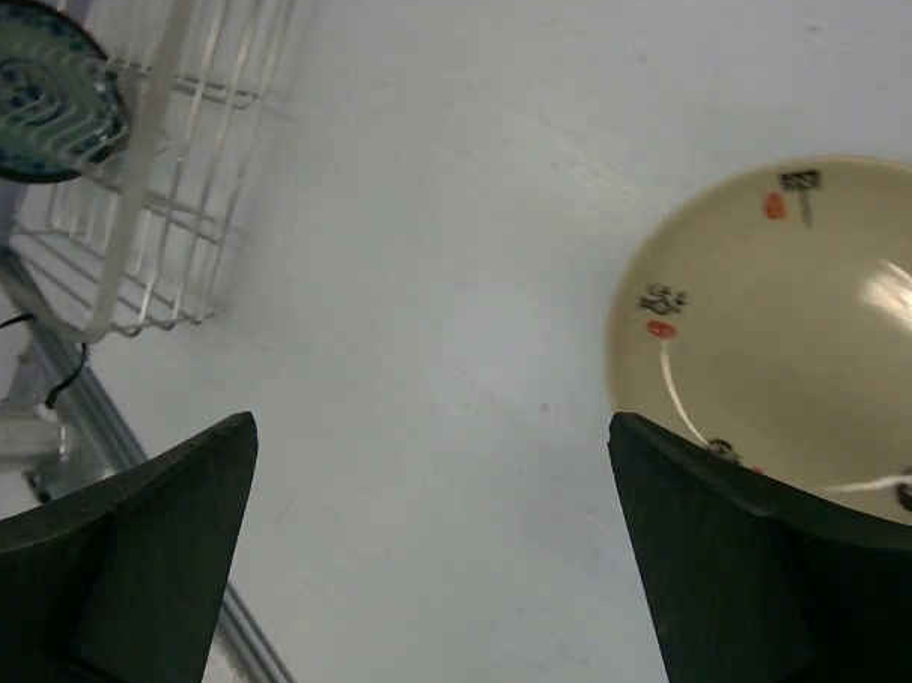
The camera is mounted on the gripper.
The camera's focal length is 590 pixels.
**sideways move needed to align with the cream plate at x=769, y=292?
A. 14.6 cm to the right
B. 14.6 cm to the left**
A.

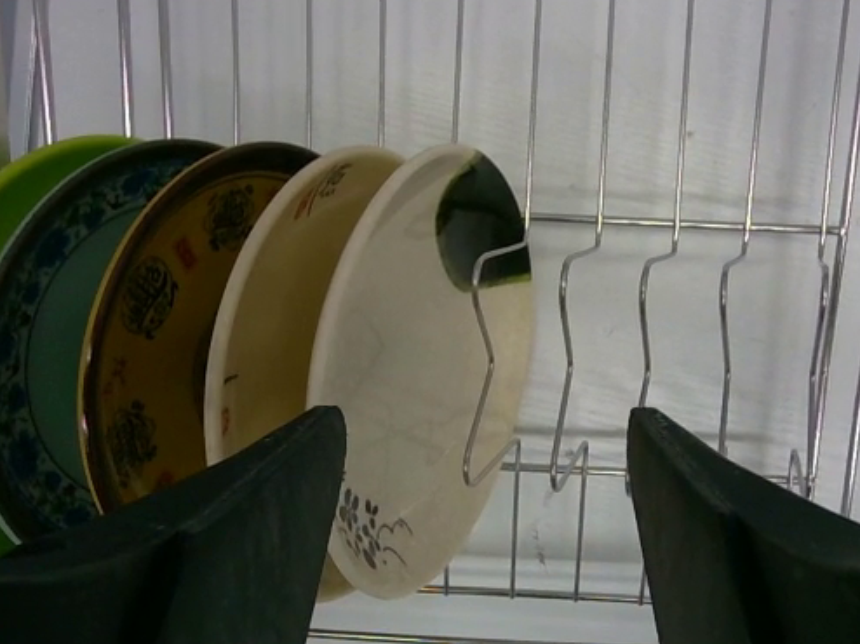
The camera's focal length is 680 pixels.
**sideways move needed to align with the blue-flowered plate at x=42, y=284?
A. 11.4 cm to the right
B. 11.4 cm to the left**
B.

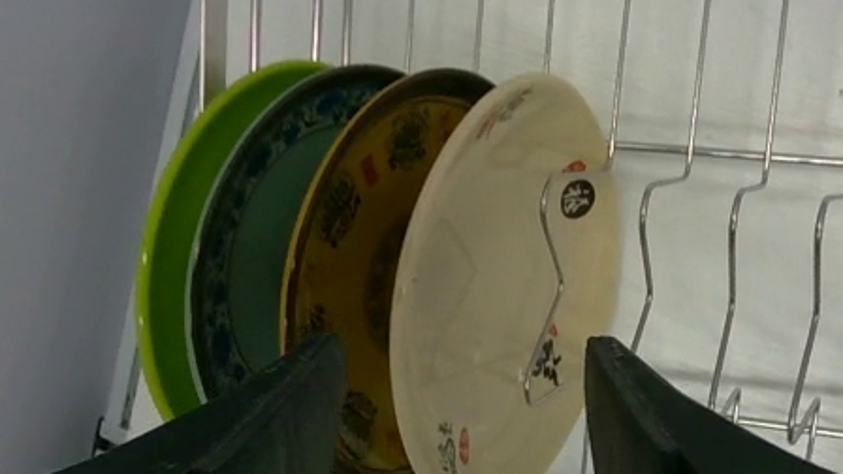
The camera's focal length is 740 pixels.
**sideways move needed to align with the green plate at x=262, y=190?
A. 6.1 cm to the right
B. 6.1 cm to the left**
B.

